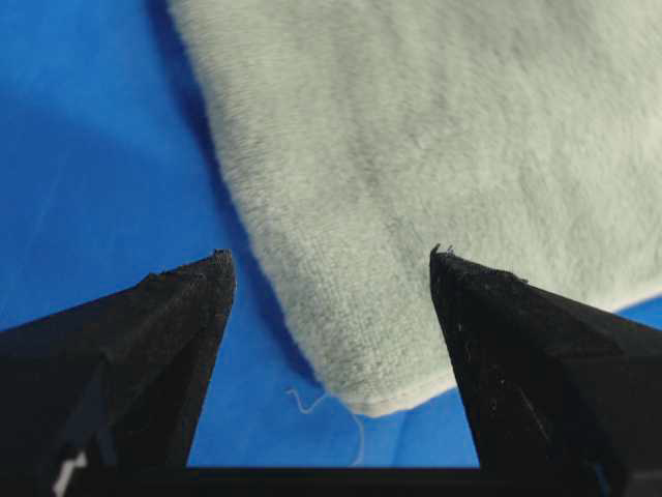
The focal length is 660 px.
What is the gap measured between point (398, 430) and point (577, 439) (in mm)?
212

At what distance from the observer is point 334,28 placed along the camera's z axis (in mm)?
279

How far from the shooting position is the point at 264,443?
0.913 ft

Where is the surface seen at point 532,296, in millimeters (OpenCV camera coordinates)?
(40, 10, 123)

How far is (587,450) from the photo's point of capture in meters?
0.090

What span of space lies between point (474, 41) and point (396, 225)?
9.5 centimetres

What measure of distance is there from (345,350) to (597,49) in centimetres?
19.4

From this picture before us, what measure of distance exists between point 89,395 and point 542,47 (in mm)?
280

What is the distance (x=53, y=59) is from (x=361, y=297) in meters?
0.160

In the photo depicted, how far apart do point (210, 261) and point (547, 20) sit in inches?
9.34

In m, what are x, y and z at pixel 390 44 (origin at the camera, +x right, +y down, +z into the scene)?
(0.031, -0.087, 0.285)

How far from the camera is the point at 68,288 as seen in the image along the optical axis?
0.854 ft

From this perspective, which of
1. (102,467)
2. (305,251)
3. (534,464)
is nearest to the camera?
(102,467)

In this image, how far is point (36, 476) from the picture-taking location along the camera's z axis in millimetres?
83

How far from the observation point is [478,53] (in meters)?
0.294

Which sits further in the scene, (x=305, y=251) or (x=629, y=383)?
(x=305, y=251)

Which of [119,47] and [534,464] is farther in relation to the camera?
[119,47]

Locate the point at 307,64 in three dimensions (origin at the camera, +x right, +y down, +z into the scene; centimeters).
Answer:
(-0.5, -7.4, 27.1)

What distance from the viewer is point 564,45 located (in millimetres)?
310

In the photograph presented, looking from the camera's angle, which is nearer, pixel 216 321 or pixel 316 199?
pixel 216 321

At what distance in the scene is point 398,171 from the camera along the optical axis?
0.903 feet

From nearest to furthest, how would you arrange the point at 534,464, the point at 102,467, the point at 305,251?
the point at 102,467
the point at 534,464
the point at 305,251

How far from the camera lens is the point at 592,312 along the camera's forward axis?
4.53 inches
